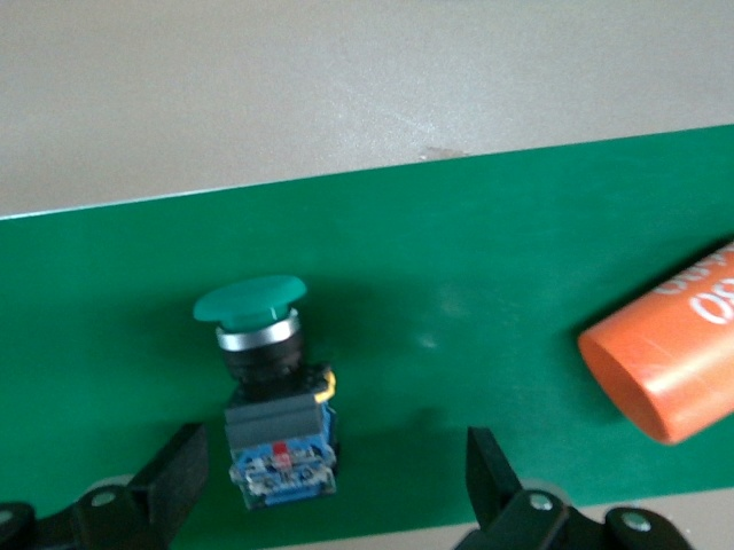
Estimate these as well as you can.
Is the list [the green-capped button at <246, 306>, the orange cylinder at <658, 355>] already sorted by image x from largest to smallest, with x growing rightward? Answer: No
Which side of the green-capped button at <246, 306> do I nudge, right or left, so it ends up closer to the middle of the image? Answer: Left
